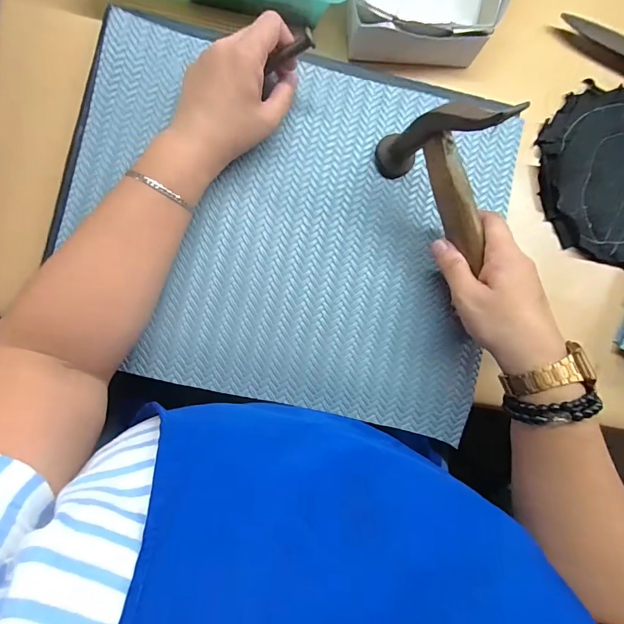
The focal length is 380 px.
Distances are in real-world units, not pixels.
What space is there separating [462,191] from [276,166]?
162mm

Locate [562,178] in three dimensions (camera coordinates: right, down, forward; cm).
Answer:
(25.0, -13.5, 40.3)

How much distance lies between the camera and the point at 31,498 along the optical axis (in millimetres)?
182

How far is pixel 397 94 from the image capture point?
371mm

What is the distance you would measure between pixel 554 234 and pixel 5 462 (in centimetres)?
48.8

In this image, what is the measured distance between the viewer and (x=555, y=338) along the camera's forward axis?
0.969ft

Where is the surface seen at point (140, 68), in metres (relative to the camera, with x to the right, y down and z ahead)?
(-0.156, -0.219, 0.333)

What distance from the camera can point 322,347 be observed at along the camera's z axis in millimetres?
347

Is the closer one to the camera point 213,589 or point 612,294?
point 213,589

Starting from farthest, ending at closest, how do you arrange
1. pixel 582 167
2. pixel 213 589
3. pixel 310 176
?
pixel 582 167 > pixel 310 176 > pixel 213 589

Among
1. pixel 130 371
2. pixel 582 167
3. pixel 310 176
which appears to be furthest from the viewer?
pixel 582 167

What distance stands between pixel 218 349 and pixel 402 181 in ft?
0.763

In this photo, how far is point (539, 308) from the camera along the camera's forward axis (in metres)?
0.296

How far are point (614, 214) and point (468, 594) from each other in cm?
40.3

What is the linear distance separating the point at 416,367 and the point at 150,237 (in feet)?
0.851

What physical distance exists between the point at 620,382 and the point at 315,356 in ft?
1.065

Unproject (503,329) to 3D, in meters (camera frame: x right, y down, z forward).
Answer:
(0.140, 0.013, 0.292)

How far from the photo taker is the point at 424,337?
36.3 cm

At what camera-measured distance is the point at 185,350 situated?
12.93 inches

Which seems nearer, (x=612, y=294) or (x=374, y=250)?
(x=374, y=250)

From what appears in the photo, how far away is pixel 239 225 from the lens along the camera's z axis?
0.341 meters

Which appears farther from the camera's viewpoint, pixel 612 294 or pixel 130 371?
pixel 612 294

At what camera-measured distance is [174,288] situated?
1.073 feet
